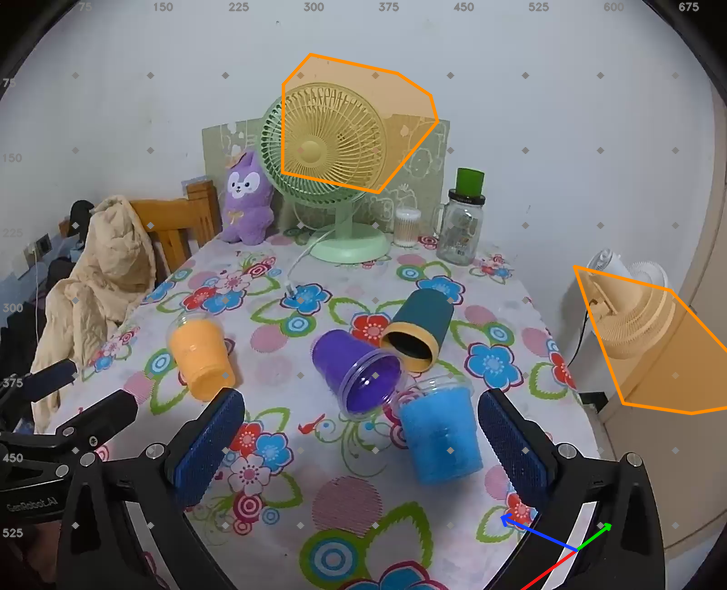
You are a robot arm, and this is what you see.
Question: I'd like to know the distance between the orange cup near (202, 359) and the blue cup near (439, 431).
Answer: 9.1 in

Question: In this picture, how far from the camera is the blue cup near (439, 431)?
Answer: 7.7 in

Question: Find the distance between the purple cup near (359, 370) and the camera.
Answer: 9.0 in

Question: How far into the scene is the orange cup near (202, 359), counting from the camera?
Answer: 9.8 in

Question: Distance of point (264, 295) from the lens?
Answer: 17.0 in

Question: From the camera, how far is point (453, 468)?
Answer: 7.0 in

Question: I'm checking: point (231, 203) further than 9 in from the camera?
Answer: yes

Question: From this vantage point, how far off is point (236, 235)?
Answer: 23.1 in

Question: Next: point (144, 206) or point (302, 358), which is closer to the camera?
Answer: point (302, 358)

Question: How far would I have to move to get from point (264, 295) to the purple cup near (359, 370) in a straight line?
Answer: 10.5 in

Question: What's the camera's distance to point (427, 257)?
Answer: 21.7 in

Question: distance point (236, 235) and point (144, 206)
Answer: 15.1 in

